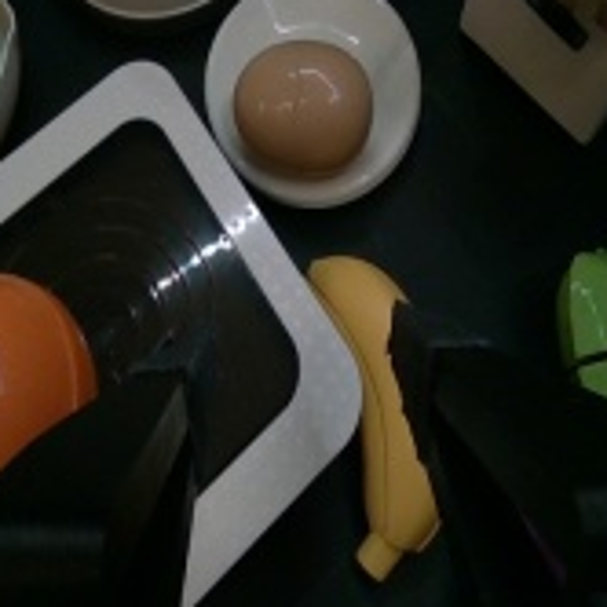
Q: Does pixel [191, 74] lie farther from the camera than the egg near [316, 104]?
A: yes
